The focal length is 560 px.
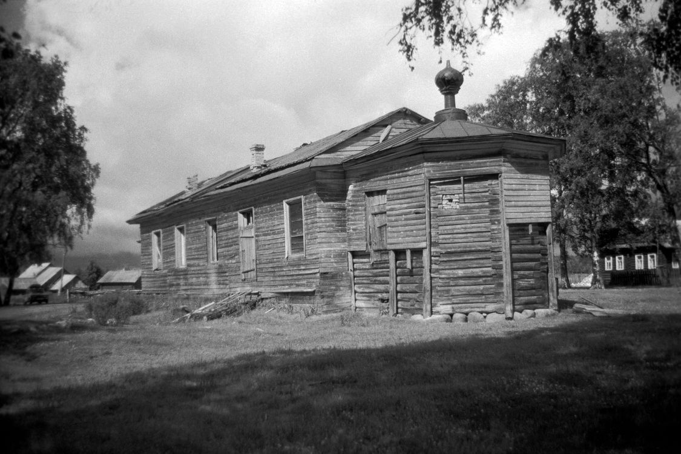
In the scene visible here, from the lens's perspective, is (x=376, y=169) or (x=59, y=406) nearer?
(x=59, y=406)

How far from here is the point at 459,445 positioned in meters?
5.35

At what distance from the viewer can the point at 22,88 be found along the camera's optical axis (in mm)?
5219

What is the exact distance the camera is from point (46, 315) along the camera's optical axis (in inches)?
372

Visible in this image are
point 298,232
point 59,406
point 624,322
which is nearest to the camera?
point 59,406

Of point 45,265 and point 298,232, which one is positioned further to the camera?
point 298,232

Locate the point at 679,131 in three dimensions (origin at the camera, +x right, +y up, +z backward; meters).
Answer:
(3.74, 1.06, -6.23)

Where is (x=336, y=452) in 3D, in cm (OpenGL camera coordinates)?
(-3, -209, -524)

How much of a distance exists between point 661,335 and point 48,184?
988cm

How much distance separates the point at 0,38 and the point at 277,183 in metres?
15.9

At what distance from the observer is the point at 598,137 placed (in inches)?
1033

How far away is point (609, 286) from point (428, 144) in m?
23.9

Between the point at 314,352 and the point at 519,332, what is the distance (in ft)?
15.5

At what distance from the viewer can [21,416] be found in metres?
5.73

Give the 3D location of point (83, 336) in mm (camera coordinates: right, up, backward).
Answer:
(-5384, -2299, -11812)

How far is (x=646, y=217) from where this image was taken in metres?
26.8

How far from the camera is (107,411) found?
6.38 metres

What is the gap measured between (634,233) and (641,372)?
93.0 ft

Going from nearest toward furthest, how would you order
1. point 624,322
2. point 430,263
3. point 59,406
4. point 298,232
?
point 59,406 → point 624,322 → point 430,263 → point 298,232

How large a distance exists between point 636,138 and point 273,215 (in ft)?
45.7

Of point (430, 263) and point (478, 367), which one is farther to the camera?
point (430, 263)

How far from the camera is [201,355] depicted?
1068 centimetres

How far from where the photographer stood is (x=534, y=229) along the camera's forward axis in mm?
15406
